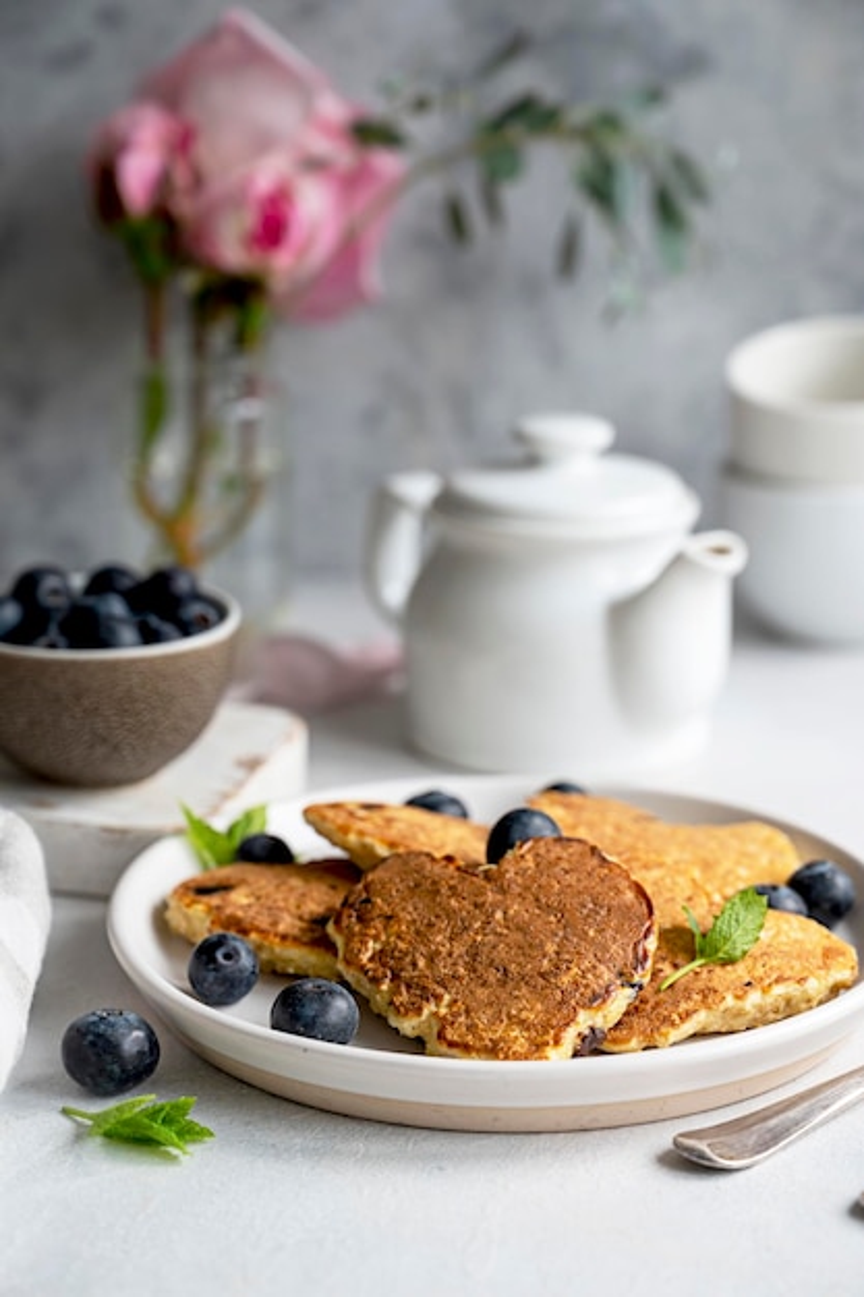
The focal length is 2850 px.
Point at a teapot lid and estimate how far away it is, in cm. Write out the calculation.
Pixel: (570, 483)
Edges: (448, 479), (697, 498)
Span in the image = √((697 − 448)² + (498 − 479)²) = 250 px
Real span ≈ 9.3 cm
Distance from the camera = focal length × real span ÷ span in the image = 2850 × 9.3 ÷ 250 = 106.0 cm
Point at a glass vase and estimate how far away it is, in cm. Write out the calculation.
Pixel: (216, 471)
Edges: (191, 332), (247, 624)
Span in the image = √((247 − 191)² + (624 − 332)²) = 297 px
Real span ≈ 13.0 cm
Distance from the camera = focal length × real span ÷ span in the image = 2850 × 13.0 ÷ 297 = 124.7 cm
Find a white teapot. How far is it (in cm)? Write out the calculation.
Pixel: (556, 606)
Edges: (373, 502), (713, 697)
Span in the image = √((713 − 373)² + (697 − 502)²) = 392 px
Real span ≈ 14.5 cm
Distance from the camera = focal length × real span ÷ span in the image = 2850 × 14.5 ÷ 392 = 105.4 cm
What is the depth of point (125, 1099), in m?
0.828
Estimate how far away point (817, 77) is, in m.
1.306
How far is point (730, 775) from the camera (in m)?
1.075
